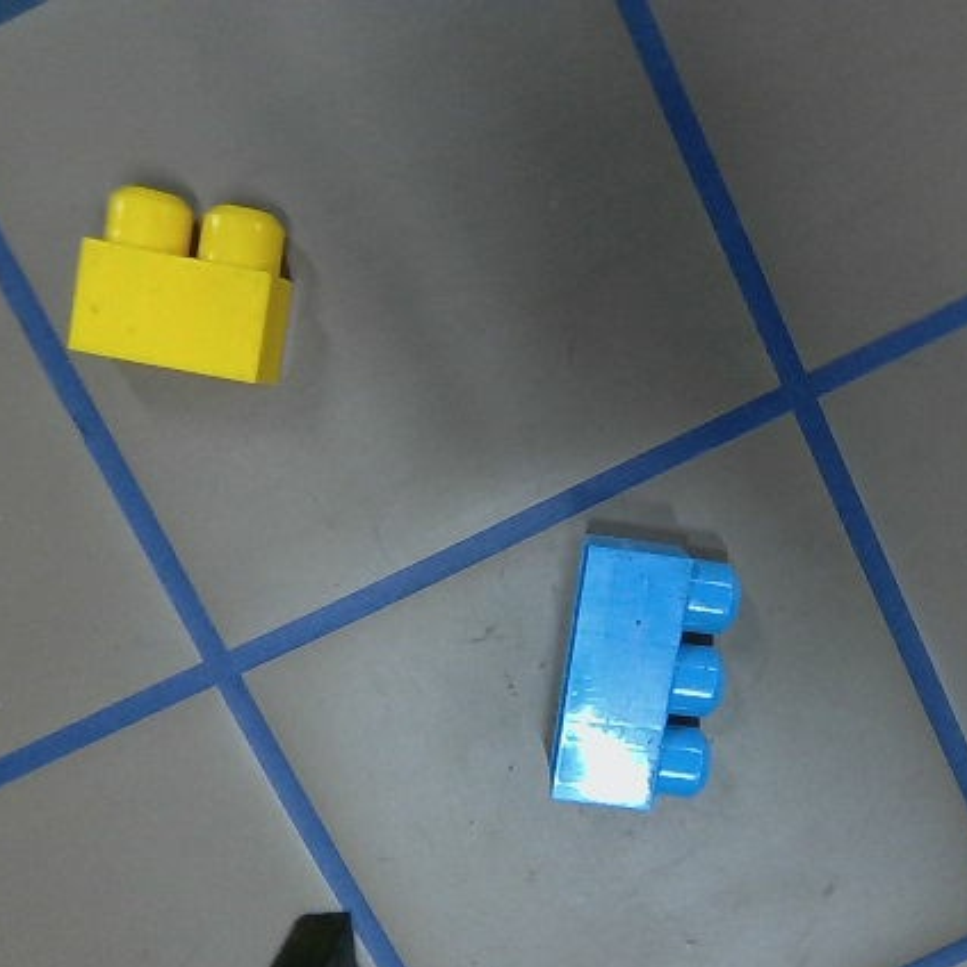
From the tips of the fingers, how far forward along the approach axis is the blue block?
(A) 36.9 cm (B) 63.3 cm (C) 21.5 cm (D) 108.9 cm
(C) 21.5 cm
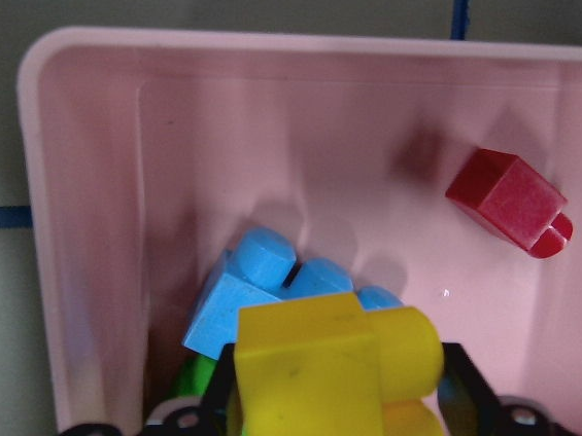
From the tips of the fingers, how far forward along the approach axis is the blue block at column 373, row 297?
(A) 17.5 cm (B) 11.0 cm (C) 28.0 cm (D) 6.9 cm
(D) 6.9 cm
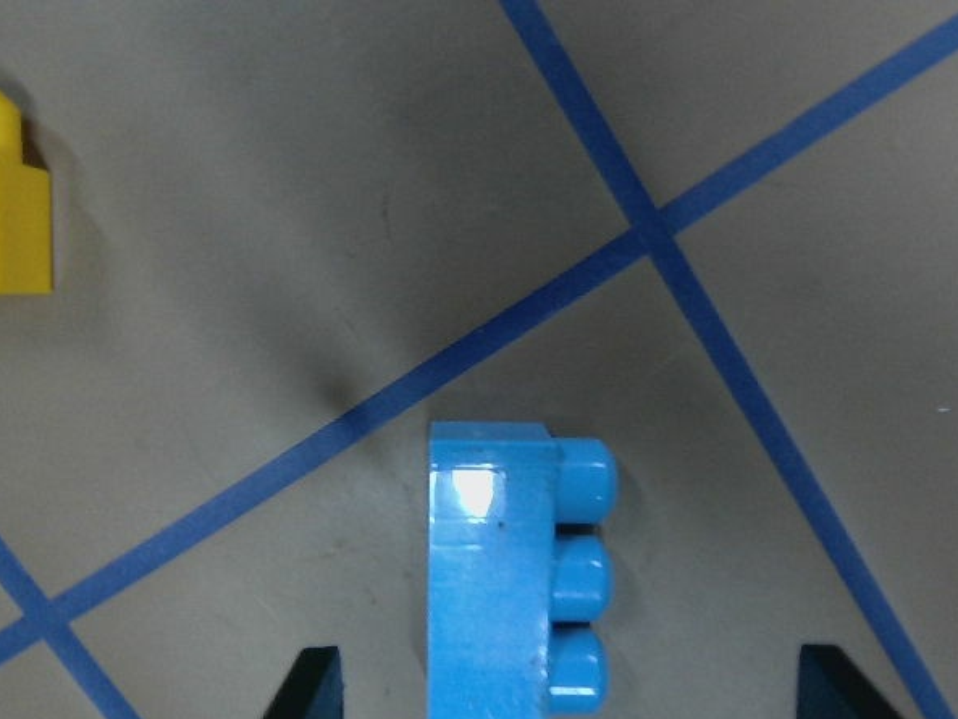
From the tips of the fingers, how far forward along the approach axis is the blue block?
(A) 1.6 cm (B) 12.4 cm (C) 6.3 cm (D) 3.2 cm
(C) 6.3 cm
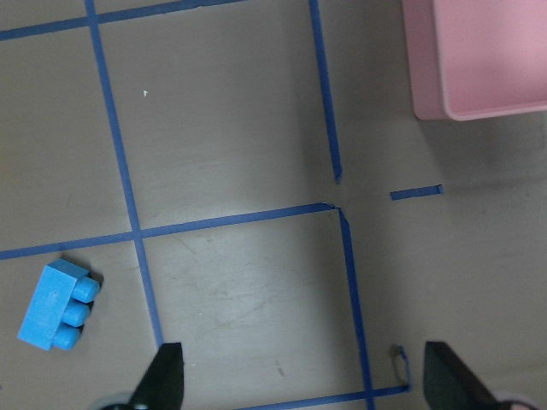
From the tips of the fingers, how far forward along the approach axis is the blue block at column 57, row 307?
(A) 19.0 cm (B) 27.0 cm
(B) 27.0 cm
